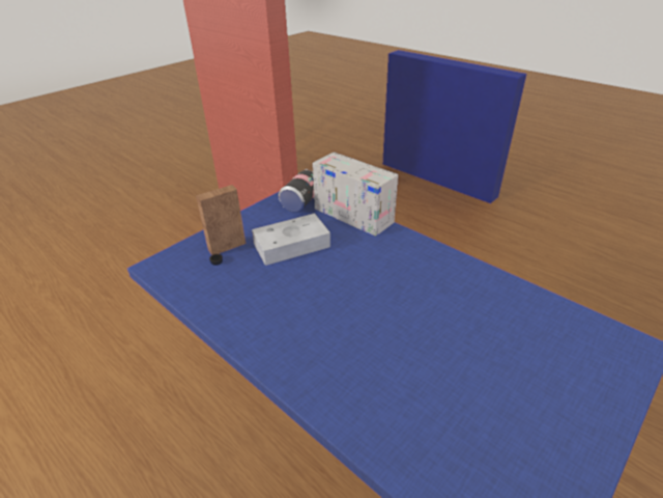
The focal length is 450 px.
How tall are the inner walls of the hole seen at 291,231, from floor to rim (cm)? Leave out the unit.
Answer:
0.9
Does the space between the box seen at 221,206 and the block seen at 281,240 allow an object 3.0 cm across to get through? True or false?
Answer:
false
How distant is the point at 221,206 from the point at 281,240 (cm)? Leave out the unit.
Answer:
15.0
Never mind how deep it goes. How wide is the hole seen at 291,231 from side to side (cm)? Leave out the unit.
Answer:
4.5
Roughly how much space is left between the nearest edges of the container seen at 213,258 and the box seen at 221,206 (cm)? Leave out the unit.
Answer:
1.1
